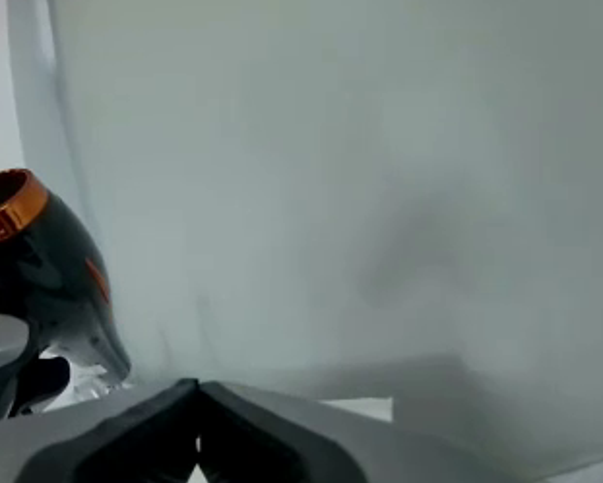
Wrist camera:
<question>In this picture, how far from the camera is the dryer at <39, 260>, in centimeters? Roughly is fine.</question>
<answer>Around 11 cm</answer>
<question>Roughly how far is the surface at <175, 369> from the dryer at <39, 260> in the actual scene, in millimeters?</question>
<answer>Around 715 mm</answer>
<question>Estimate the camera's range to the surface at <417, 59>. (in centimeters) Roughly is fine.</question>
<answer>Around 47 cm</answer>
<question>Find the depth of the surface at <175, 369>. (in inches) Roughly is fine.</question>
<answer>Around 28 in</answer>
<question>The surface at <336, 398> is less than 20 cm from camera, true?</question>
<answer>No</answer>
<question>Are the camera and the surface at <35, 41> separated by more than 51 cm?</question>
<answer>Yes</answer>
